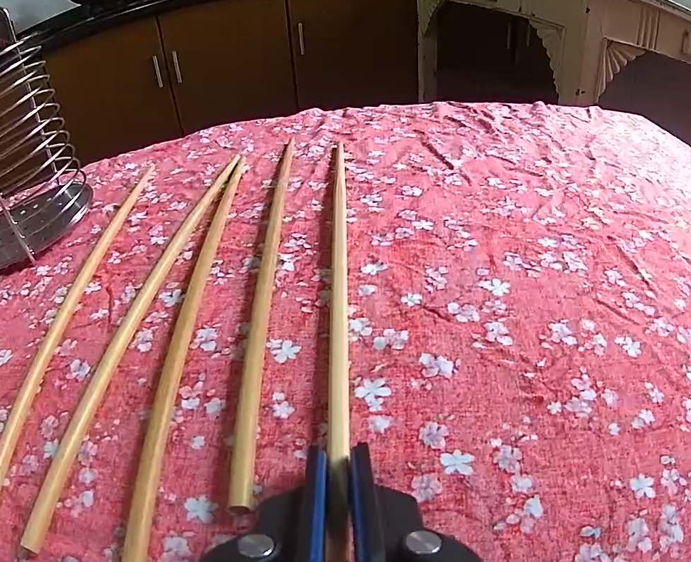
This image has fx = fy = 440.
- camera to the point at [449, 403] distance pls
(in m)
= 0.138
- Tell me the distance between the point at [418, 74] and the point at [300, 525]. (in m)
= 1.461
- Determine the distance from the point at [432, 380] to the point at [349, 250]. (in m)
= 0.082
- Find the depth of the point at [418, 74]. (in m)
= 1.317
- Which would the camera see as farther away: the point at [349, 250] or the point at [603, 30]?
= point at [603, 30]
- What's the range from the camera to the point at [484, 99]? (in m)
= 1.008
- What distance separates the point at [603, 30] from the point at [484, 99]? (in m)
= 0.447
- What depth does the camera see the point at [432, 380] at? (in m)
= 0.146
